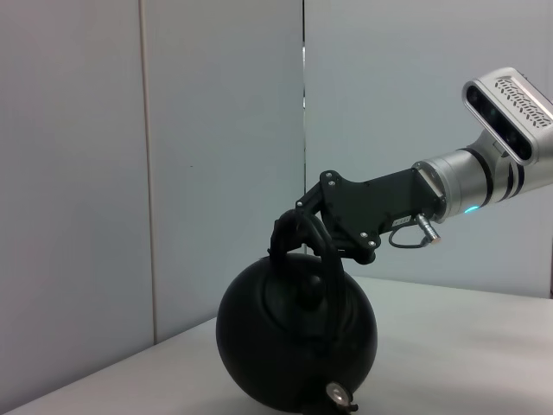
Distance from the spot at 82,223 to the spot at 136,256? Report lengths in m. ~0.085m.
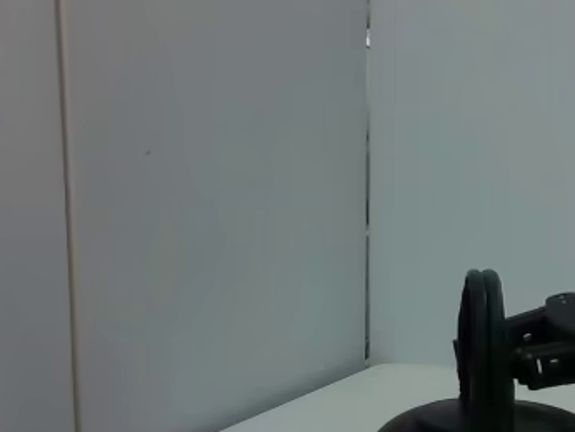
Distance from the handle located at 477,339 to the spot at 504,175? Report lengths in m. ~0.491m.
